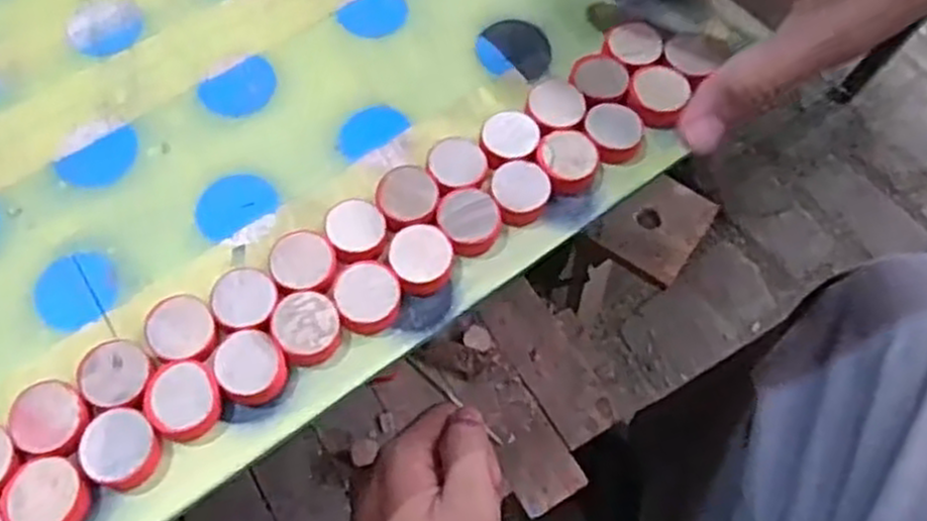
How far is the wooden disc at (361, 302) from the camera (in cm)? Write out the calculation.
Edges: (366, 261), (366, 335)
Actual span ≈ 2.5 cm
Span in pixels = 335 - 261 = 74 px
Focal length ≈ 790 px
Depth = focal length * actual span / span in pixels = 790 * 2.5 / 74 = 26.7 cm
